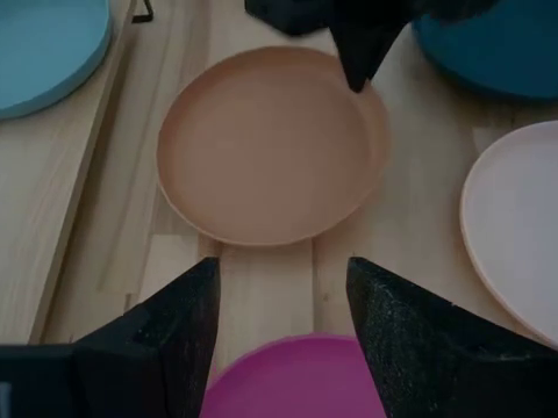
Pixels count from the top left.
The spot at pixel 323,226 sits 291 mm from the camera.
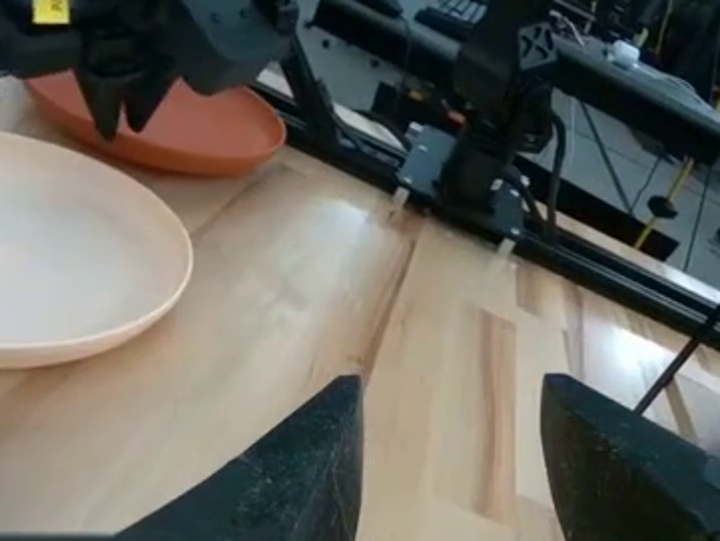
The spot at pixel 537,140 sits 559 mm from the camera.
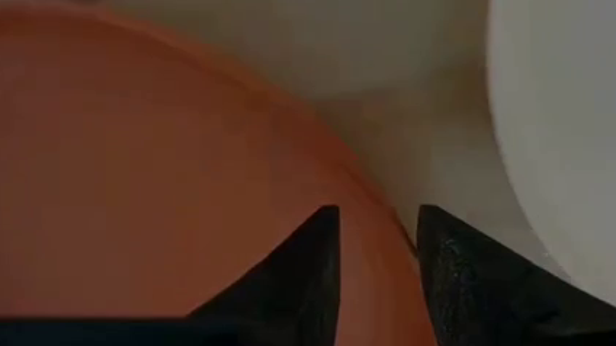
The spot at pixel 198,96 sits 128 mm from the camera.
